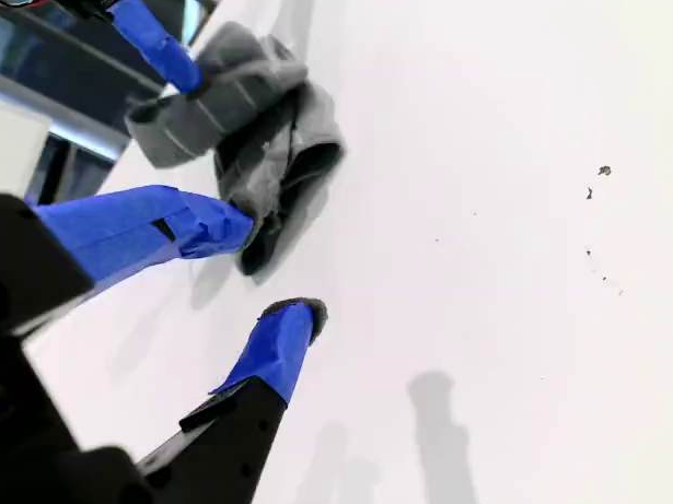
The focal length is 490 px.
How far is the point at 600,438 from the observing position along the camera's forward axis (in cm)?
12.8

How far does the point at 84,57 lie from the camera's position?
7.051 feet

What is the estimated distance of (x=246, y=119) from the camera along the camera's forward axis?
269mm

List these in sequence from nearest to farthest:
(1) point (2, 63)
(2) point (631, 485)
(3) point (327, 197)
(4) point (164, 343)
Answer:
(2) point (631, 485), (3) point (327, 197), (4) point (164, 343), (1) point (2, 63)

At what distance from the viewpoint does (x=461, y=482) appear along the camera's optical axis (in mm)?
152

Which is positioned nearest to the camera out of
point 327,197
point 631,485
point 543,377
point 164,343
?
point 631,485

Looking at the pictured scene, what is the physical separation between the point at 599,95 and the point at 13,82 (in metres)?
2.54

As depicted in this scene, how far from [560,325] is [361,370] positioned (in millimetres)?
81

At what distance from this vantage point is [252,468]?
8.7cm

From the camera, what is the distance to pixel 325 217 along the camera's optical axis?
249 mm

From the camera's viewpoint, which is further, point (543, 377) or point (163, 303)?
point (163, 303)

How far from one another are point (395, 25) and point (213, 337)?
199 mm

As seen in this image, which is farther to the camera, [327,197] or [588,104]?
[327,197]

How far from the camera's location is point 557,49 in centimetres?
17.7

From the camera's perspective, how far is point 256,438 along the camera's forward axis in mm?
91

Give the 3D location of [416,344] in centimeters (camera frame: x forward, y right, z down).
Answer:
(18.1, 2.9, 3.4)

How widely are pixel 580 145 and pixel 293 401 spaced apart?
0.15 meters

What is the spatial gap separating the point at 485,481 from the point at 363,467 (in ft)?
0.16

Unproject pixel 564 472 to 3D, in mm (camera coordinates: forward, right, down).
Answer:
(131, 61, 59)

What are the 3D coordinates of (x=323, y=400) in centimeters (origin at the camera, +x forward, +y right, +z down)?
(20.7, -0.5, 6.2)

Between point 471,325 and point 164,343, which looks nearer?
point 471,325

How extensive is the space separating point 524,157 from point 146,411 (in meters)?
0.27

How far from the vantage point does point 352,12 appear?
29.9 cm
